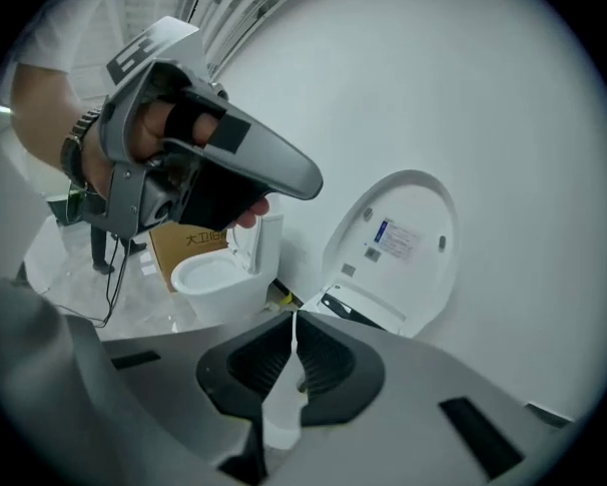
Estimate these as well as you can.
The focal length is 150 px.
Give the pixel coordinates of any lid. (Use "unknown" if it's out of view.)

(399, 250)

